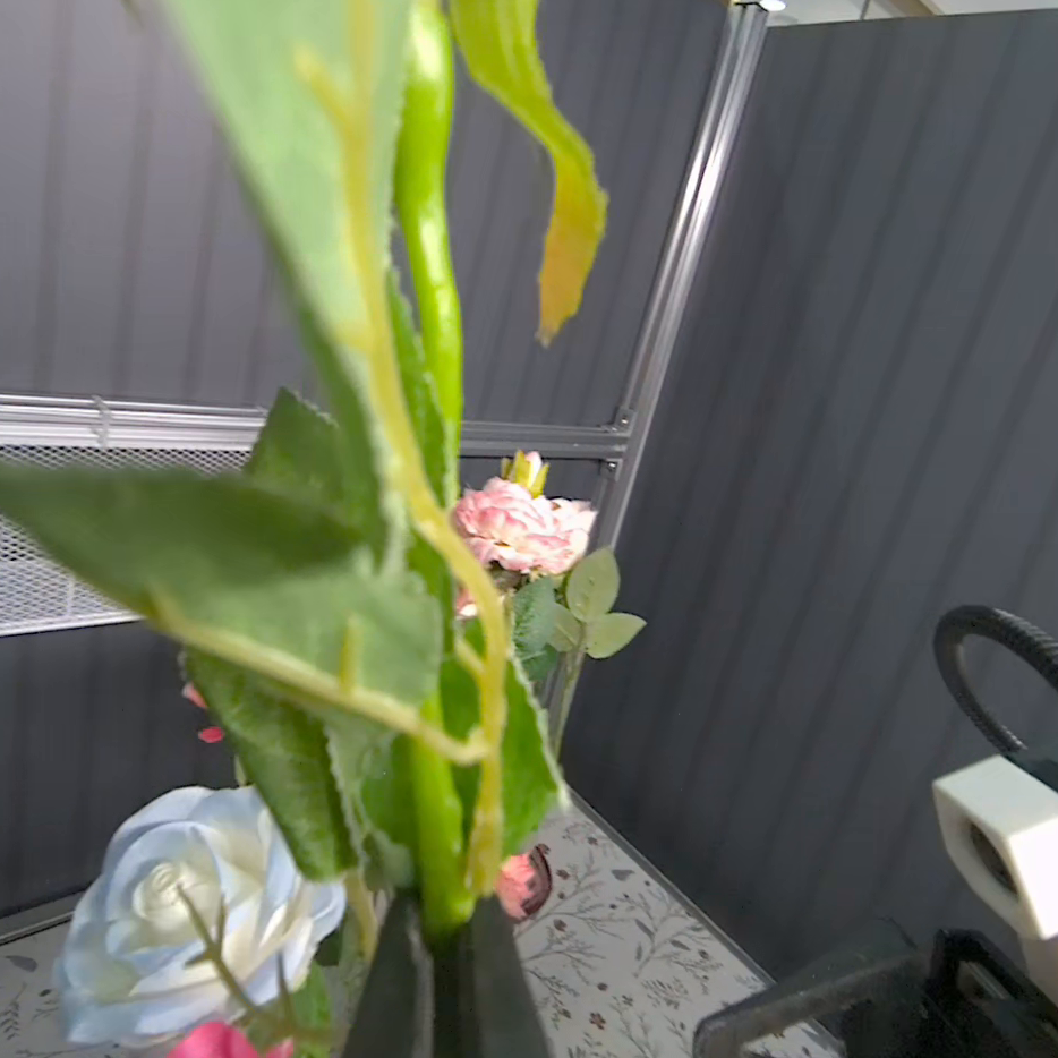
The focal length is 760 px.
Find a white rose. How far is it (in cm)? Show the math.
Location: (201, 845)
Edges: (147, 806), (225, 1016)
Size in the image = sqrt((225 - 147)**2 + (1016 - 806)**2) = 224 px
Physical size ~ 6.8 cm
Depth = focal length * physical size / size in the image = 760 * 6.8 / 224 = 23.1 cm
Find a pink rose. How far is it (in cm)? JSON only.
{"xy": [525, 534], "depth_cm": 44.0}
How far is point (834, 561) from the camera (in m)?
0.827
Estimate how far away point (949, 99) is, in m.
0.723
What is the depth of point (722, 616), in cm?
93.6
